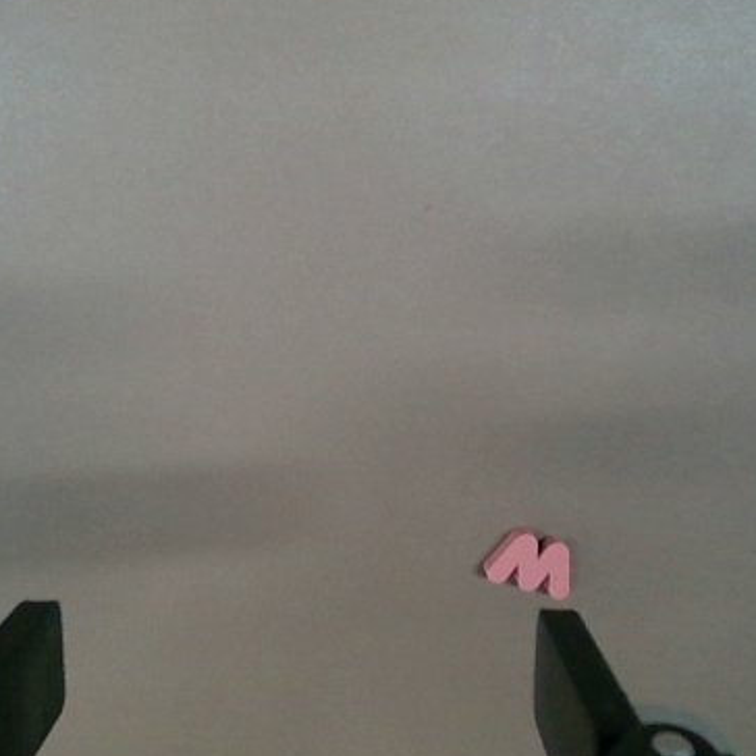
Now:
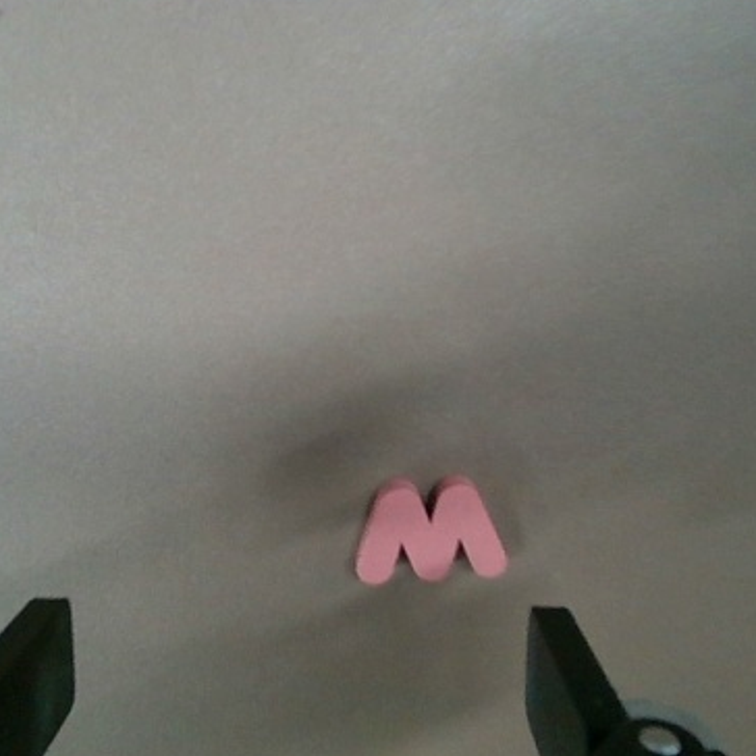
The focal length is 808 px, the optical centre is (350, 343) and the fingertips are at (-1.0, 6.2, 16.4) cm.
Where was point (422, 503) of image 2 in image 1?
[537, 546]
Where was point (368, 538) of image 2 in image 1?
[496, 555]
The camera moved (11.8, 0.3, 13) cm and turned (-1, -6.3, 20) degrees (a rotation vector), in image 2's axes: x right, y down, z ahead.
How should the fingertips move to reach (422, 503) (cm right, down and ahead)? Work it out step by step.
In image 1: (537, 546)
Lens distortion: small
Without the rotation = (537, 546) rotated by (1, 6.3, -20) degrees = (689, 444)
Disparity in x = 689 − 422 = 267 px
Pixels from centre = 689 − 350 = 339 px
Depth = (focal length × move right − pixels from centre × move ahead) / disparity = (808 × 11.8 − 339 × 13) / 267 = (9534.4 − 4407) / 267 = 5127.4 / 267 = 19.2 cm
Right of the camera = (x − centre x) × depth / focal length = (422 − 350) × 19.2 / 808 = 1.7 cm
Down from the camera = (y − centre y) × depth / focal length = (503 − 343) × 19.2 / 808 = 3.8 cm
From the fingertips = (right, down, depth) − fingertips = (1.7, 3.8, 19.2) − (-1.0, 6.2, 16.4) = (2.7, -2.4, 2.8) cm
Between the fingers? no
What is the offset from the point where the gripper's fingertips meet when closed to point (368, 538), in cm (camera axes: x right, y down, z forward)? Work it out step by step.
In image 1: (496, 555)
Lens distortion: small
Without the rotation = (496, 555) rotated by (1, 6.3, -20) degrees = (651, 467)
Disparity in x = 651 − 368 = 283 px
Pixels from centre = 651 − 350 = 301 px
Depth = (focal length × move right − pixels from centre × move ahead) / disparity = (808 × 11.8 − 301 × 13) / 283 = (9534.4 − 3913) / 283 = 5621.4 / 283 = 19.9 cm
Right of the camera = (x − centre x) × depth / focal length = (368 − 350) × 19.9 / 808 = 0.4 cm
Down from the camera = (y − centre y) × depth / focal length = (538 − 343) × 19.9 / 808 = 4.8 cm
From the fingertips = (right, down, depth) − fingertips = (0.4, 4.8, 19.9) − (-1.0, 6.2, 16.4) = (1.4, -1.4, 3.5) cm
Between the fingers? no
